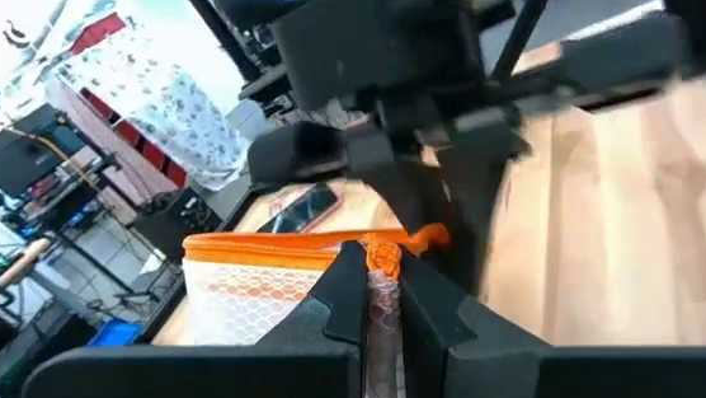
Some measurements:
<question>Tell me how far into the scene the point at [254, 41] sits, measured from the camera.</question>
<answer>The camera is 1.121m from the point at [254, 41].</answer>
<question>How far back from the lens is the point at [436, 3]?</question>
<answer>0.132m or so.</answer>
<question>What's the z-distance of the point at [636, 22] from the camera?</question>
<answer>I'd say 0.134m.</answer>
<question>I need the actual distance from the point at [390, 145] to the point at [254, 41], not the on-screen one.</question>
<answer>About 1.070m, straight-line.</answer>
